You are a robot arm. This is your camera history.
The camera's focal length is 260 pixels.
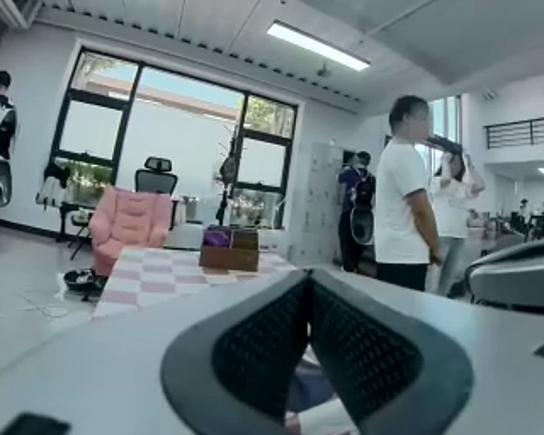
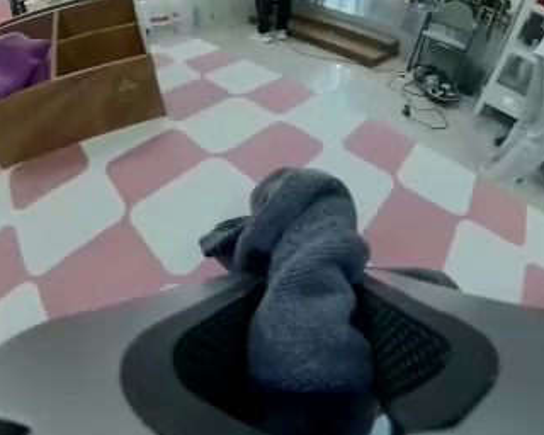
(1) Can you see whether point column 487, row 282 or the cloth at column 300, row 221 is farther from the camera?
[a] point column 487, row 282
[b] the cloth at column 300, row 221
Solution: [a] point column 487, row 282
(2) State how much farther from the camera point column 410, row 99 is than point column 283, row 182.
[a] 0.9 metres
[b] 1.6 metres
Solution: [b] 1.6 metres
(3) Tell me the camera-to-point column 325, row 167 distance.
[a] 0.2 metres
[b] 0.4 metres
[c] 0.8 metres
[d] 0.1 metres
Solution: [a] 0.2 metres
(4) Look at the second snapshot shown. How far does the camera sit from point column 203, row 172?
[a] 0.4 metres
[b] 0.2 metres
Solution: [b] 0.2 metres
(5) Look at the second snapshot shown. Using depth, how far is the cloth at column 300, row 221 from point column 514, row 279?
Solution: 0.2 metres
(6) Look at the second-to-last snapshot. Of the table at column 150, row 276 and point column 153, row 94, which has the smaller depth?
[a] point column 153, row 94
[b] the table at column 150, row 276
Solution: [b] the table at column 150, row 276
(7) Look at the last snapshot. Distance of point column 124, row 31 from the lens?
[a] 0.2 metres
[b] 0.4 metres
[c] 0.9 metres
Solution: [a] 0.2 metres
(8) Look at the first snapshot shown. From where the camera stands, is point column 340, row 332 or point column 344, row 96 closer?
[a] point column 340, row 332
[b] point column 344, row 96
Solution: [a] point column 340, row 332
